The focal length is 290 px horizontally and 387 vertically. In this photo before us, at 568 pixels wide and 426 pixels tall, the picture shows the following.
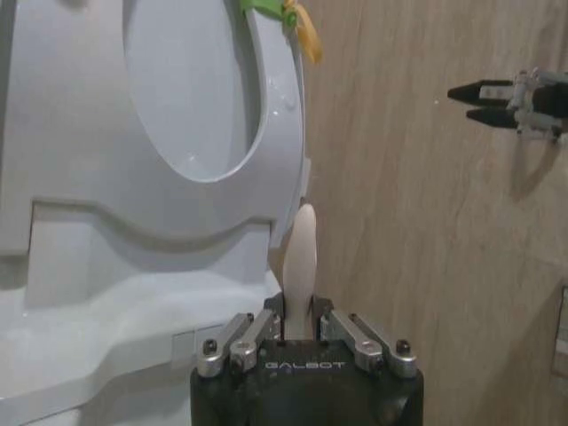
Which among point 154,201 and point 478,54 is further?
point 478,54

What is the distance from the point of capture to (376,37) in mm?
751

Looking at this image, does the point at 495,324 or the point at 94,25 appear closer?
the point at 94,25

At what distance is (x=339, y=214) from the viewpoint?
0.786m

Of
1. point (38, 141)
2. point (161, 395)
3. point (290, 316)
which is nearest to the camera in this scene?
point (290, 316)

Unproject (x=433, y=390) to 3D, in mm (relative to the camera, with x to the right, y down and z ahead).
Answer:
(312, 273, 596)

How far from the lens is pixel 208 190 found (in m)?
0.378

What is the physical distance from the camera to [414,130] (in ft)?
2.189

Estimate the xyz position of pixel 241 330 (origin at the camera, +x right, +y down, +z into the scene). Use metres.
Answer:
(-0.021, 0.042, 0.141)

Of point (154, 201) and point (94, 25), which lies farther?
point (154, 201)

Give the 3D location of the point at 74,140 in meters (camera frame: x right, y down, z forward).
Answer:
(-0.208, -0.057, 0.283)

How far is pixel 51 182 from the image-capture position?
0.286 metres

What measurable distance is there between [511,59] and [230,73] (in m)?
0.542

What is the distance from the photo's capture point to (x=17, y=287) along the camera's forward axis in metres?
0.296

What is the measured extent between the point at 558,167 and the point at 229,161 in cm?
56.4

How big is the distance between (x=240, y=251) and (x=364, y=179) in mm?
422

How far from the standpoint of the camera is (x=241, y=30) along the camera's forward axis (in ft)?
1.497

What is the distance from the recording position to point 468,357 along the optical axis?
559 millimetres

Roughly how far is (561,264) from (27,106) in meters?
0.744

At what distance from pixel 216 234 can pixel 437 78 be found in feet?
1.834

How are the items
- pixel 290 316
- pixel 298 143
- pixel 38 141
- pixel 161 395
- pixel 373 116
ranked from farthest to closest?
pixel 373 116, pixel 298 143, pixel 161 395, pixel 38 141, pixel 290 316

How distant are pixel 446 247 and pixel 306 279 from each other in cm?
53.9

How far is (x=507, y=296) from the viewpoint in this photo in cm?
52.5
